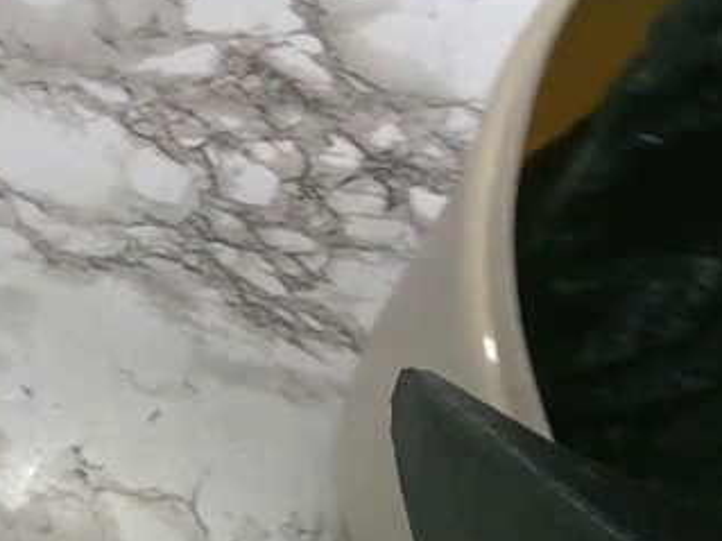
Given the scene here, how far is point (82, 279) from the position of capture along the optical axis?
0.42 meters

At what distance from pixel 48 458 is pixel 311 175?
176mm

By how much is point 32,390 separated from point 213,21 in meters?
0.20

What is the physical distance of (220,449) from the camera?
16.19 inches

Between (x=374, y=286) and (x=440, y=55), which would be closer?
(x=374, y=286)

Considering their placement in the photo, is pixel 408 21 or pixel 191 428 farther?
pixel 408 21

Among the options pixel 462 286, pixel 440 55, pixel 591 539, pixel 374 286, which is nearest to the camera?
pixel 591 539

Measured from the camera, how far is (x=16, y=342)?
0.41 m

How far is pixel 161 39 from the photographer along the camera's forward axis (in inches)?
18.60

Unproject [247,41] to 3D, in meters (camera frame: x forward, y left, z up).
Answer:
(0.481, 0.057, 0.112)

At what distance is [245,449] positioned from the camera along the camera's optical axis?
41.4 cm

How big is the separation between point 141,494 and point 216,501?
3.1 cm

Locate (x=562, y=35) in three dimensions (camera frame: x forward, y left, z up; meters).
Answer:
(0.218, -0.040, 0.049)

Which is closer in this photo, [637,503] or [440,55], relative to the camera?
[637,503]

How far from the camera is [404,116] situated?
48.4cm

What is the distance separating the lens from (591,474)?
4.27 inches

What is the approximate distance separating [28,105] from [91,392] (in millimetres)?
144

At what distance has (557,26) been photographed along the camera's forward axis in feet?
0.70

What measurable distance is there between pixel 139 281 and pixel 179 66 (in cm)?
11.2

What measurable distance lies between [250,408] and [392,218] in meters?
0.11

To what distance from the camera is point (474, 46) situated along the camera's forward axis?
50.5 centimetres

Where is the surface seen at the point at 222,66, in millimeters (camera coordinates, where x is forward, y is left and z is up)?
(474, 68, 99)

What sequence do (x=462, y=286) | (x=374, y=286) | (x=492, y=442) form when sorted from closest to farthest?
(x=492, y=442), (x=462, y=286), (x=374, y=286)
